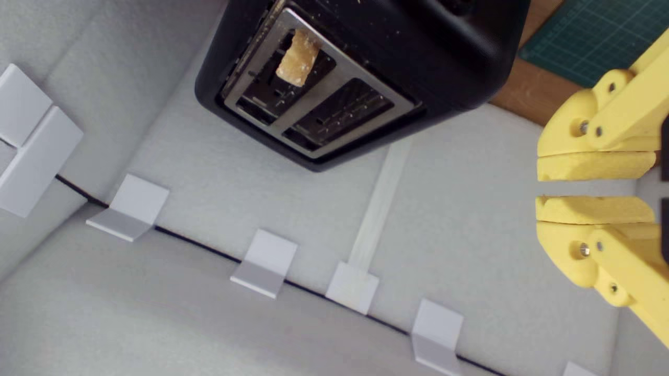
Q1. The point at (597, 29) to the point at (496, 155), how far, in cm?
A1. Around 26.1 centimeters, point to point.

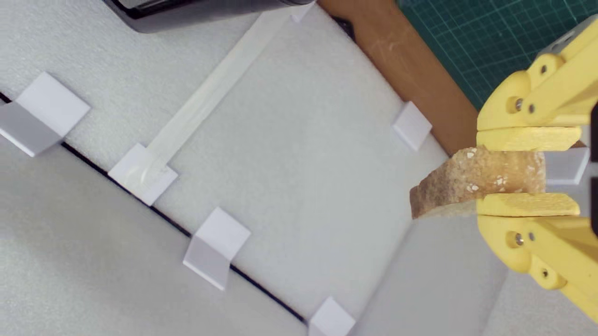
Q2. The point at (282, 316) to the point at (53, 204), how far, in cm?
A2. Around 36.8 centimeters, point to point.

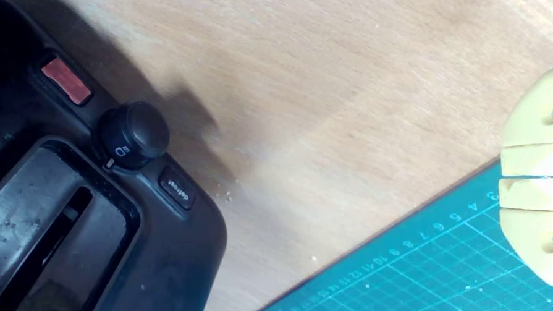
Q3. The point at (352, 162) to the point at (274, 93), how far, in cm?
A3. Around 7.3 centimeters, point to point.

